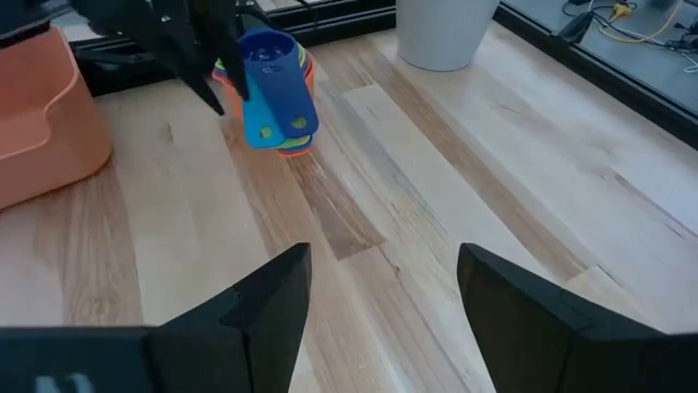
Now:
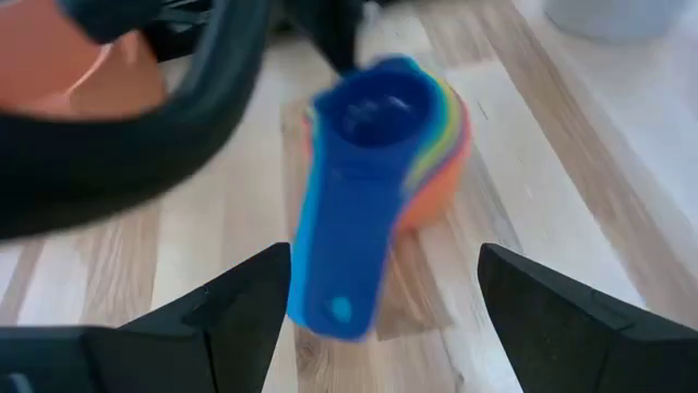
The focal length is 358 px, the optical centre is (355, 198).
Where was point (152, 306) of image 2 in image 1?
[139, 281]
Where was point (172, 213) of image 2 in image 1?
[138, 210]
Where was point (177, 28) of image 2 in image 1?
[105, 67]
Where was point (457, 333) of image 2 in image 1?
[389, 245]
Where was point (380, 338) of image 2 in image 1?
[339, 259]
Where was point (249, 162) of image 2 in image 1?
[202, 164]
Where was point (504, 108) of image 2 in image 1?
[388, 113]
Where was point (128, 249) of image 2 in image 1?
[99, 244]
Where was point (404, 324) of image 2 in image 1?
[353, 247]
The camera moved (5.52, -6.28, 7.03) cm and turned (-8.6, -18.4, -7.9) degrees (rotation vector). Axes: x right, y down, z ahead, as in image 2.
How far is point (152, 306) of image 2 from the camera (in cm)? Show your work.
Same point in image 1: (139, 281)
Lens distortion: small
Corrected for the turn = (139, 281) rotated by (8.6, 18.4, 7.9) degrees = (272, 200)
Disparity in x = 272 - 152 = 120 px
Pixels from centre = 272 - 355 = -83 px
Depth = (focal length · move right - pixels from centre · move ahead) / disparity = (358 · 5.52 - (-83) · 7.03) / 120 = (1976.16 - (-583.49)) / 120 = 2559.65 / 120 = 21.3 cm
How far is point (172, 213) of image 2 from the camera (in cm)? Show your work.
Same point in image 1: (138, 210)
Lens distortion: small
Corrected for the turn = (138, 210) rotated by (8.6, 18.4, 7.9) degrees = (276, 138)
Disparity in x = 276 - 172 = 104 px
Pixels from centre = 276 - 355 = -79 px
Depth = (focal length · move right - pixels from centre · move ahead) / disparity = (358 · 5.52 - (-79) · 7.03) / 104 = (1976.16 - (-555.37)) / 104 = 2531.53 / 104 = 24.3 cm
